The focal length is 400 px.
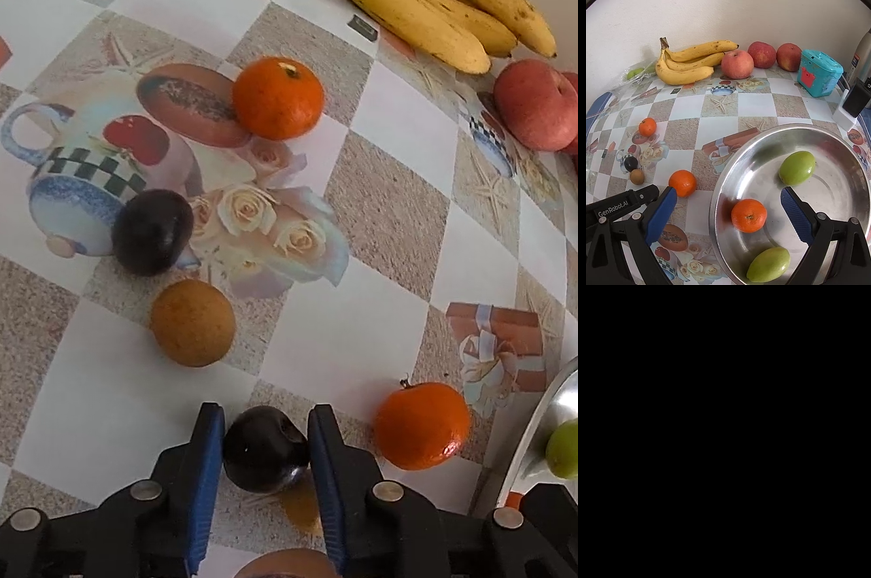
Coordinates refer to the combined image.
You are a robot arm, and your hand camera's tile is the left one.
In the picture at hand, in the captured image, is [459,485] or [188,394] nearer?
[188,394]

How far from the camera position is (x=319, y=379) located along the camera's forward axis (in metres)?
0.145

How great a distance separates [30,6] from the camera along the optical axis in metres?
0.123

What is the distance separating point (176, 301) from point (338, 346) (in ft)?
0.223

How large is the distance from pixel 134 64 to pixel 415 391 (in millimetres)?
171

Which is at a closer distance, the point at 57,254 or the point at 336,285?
the point at 57,254

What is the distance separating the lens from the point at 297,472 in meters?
0.111

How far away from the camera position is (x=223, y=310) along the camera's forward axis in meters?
0.115

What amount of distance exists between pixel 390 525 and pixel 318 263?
10.4cm

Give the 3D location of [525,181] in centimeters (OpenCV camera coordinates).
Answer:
(17.0, -7.9, 24.5)

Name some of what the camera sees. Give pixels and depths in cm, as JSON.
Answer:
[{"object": "dark plum", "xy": [261, 455], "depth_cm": 10.8}, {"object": "green fruit", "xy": [576, 447], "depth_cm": 17.6}, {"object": "brown round fruit", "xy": [190, 323], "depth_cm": 10.9}]

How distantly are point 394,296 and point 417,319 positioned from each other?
0.60 inches

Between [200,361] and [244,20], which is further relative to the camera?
[244,20]

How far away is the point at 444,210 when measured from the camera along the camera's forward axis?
0.633ft

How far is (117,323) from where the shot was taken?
11.9cm

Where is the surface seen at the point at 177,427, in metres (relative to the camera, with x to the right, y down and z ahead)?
(-0.035, 0.044, 0.120)

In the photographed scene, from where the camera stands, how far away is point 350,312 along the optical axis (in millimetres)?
157

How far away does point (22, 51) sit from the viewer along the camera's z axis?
0.392ft
